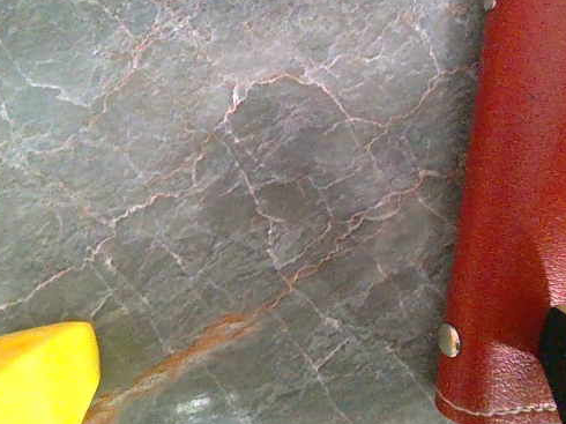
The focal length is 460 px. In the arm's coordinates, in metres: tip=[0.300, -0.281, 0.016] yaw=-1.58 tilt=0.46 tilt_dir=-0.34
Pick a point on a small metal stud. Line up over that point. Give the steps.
Small metal stud: pixel (449, 342)
Going straight down, the gripper lands at: (313, 319)
Error right in the picture ≈ 0.027 m
Error up in the picture ≈ -0.004 m
Picture right, in the arm's axes = (cos(yaw), sin(yaw)) = (cos(-1.58), sin(-1.58)) = (-0.009, -1.000)
Picture up, in the arm's axes = (-sin(yaw), cos(yaw)) = (1.000, -0.009)
Move = error right * picture right + error up * picture up = 0.027 * (-0.009, -1.000) + (-0.004) * (1.000, -0.009) = (-0.004, -0.027) m
Goal = tip + move = (0.300, -0.281) + (-0.004, -0.027) = (0.296, -0.308) m
Length of the move = sqrt((-0.004)^2 + (-0.027)^2) = 0.027 m
Already lined up (within 0.02 m)? 0.027 >= 0.02, so no
